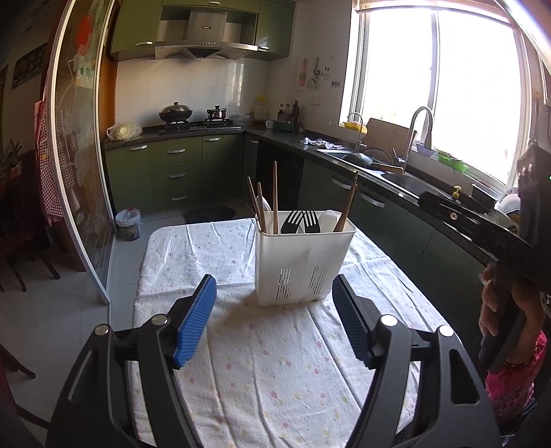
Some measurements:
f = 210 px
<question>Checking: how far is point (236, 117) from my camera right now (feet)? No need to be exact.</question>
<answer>It's roughly 7 ft from the lens.</answer>
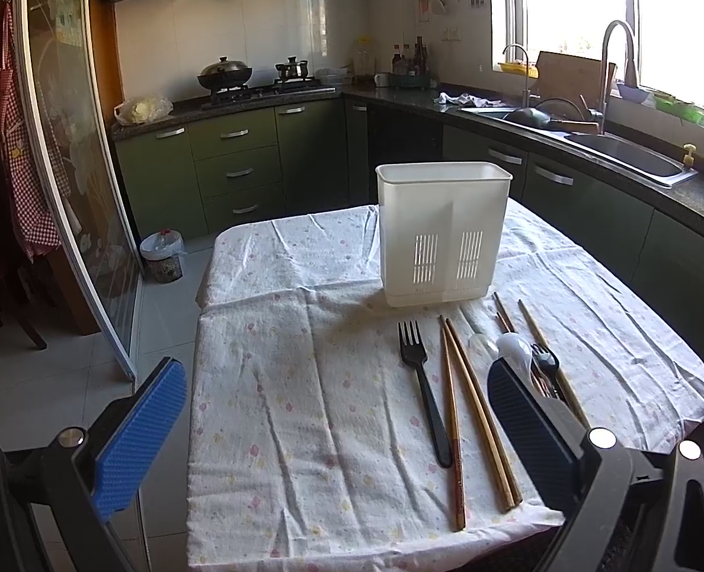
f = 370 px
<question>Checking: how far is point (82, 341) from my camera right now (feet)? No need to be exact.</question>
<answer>It's roughly 4 ft from the lens.</answer>
